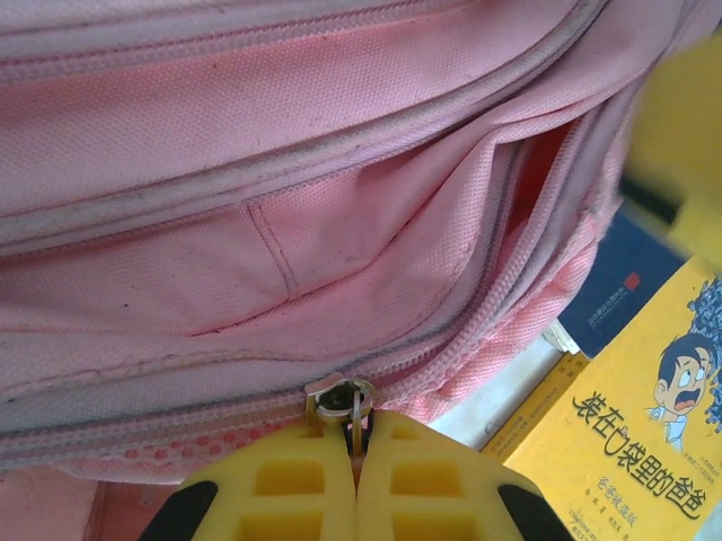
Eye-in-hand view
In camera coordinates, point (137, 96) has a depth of 7.9 centimeters.
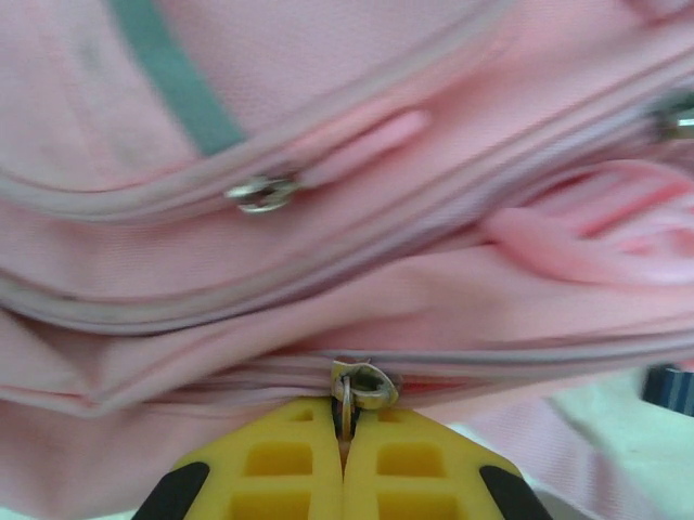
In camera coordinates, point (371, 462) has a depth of 6.6 centimeters.
